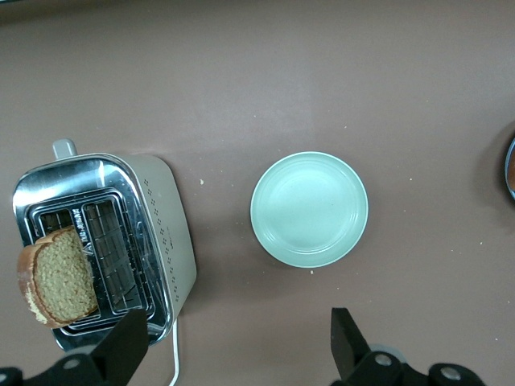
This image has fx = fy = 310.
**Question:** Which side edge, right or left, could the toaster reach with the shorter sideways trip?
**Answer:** left

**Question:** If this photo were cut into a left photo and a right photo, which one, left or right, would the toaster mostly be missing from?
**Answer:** right

